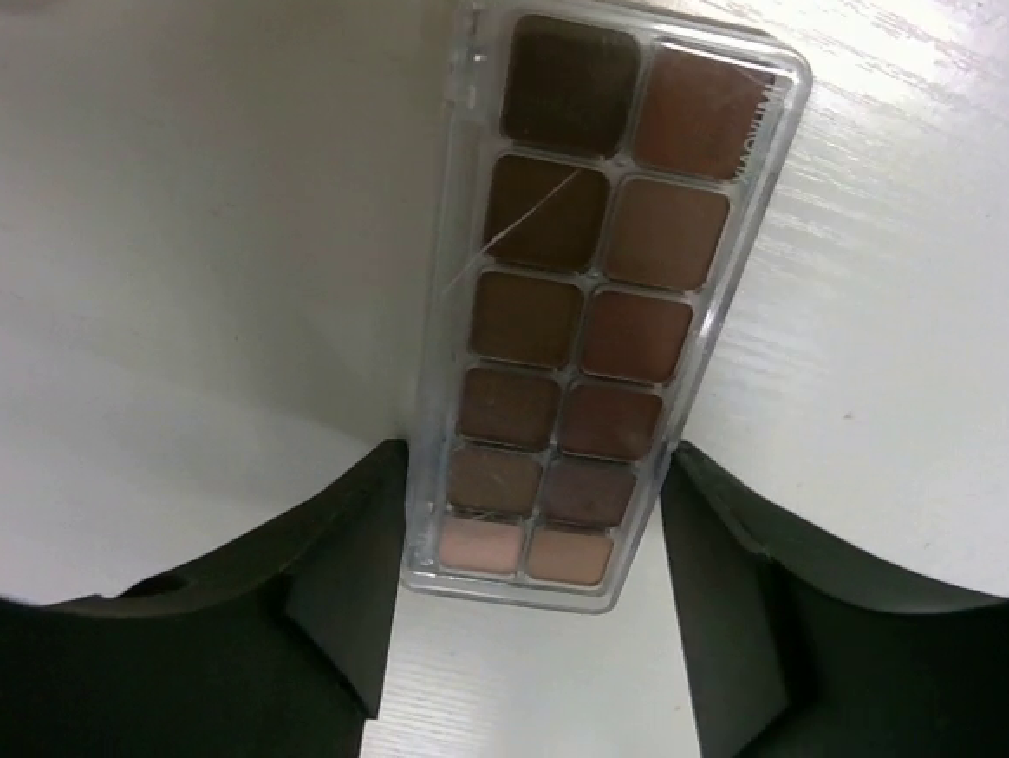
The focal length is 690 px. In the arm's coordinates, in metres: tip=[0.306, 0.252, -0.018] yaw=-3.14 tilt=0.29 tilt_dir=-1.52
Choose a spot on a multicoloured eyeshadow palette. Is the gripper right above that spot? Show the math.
Multicoloured eyeshadow palette: at (618, 134)
Spot straight below the gripper: (535, 449)
Offset right in the image ≈ 0.013 m
Offset up in the image ≈ 0.071 m
Image right, in the arm's axes = (cos(yaw), sin(yaw)) = (cos(-3.14), sin(-3.14)) = (-1.000, -0.002)
Image up, in the arm's axes = (-sin(yaw), cos(yaw)) = (0.002, -1.000)
Move = offset right × image right + offset up × image up = 0.013 × (-1.000, -0.002) + 0.071 × (0.002, -1.000) = (-0.013, -0.071) m
New position = tip + move = (0.306, 0.252) + (-0.013, -0.071) = (0.293, 0.181) m
Distance to move = √((-0.013)² + (-0.071)²) = 0.072 m
Lined up (within 0.02 m)? 0.072 ≥ 0.02, so no
